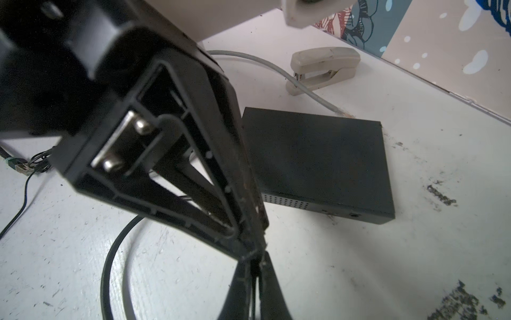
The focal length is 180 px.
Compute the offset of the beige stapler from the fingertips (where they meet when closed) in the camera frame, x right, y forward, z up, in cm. [9.7, 14.8, 16.6]
